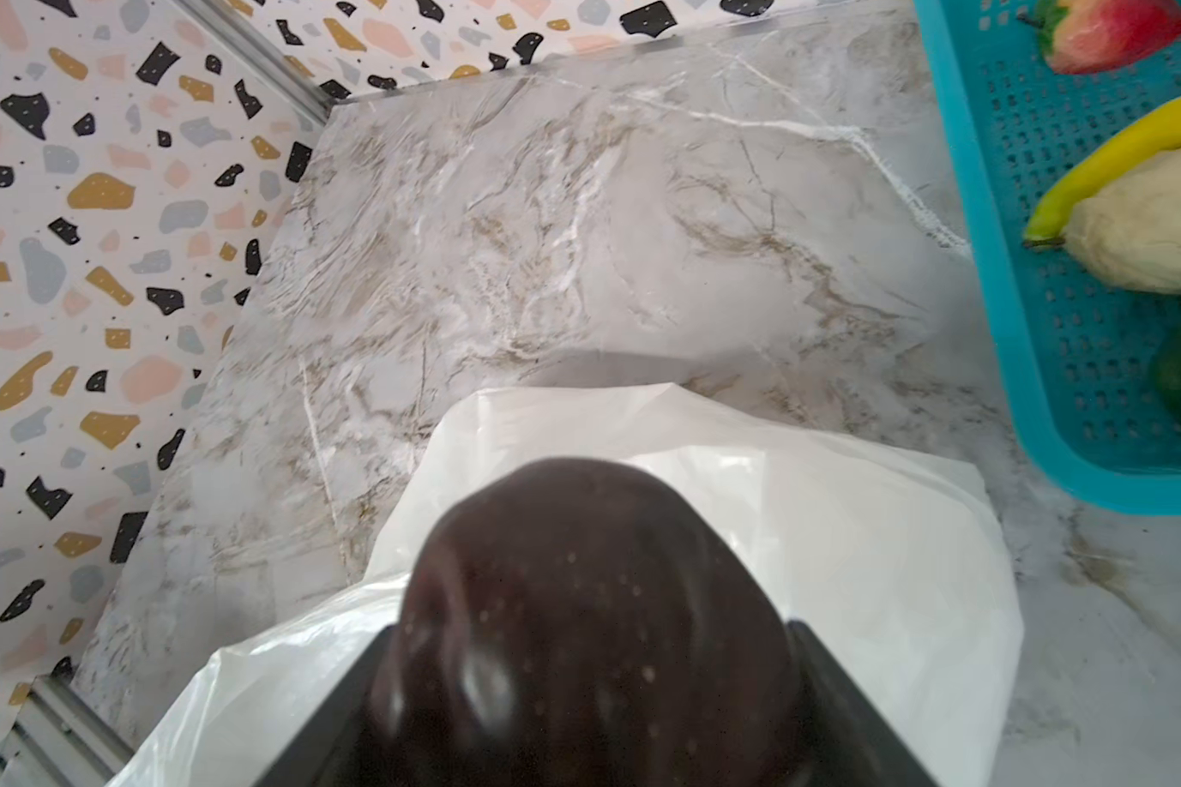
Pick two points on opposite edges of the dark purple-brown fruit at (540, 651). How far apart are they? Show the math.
True span ≈ 5.0 cm
Edges: (388, 651), (791, 651)
Span in pixels = 791 − 388 = 403 px
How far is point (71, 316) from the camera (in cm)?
64.1
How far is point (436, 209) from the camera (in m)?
0.63
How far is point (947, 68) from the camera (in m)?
0.31
